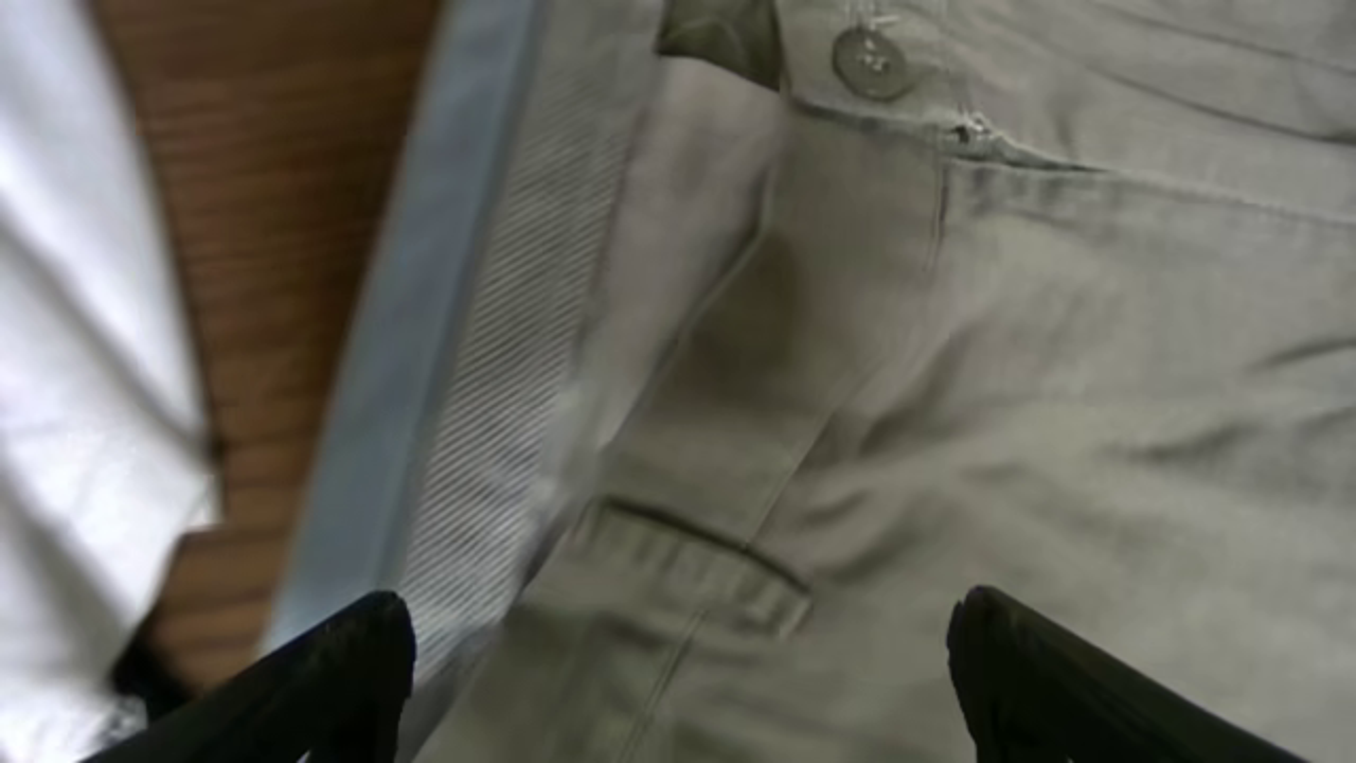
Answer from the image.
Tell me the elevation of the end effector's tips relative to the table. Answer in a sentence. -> The drop is 0.052 metres.
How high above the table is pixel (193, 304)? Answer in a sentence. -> It's 0.000 metres up.
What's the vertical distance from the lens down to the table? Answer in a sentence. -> The camera is at 0.145 metres.
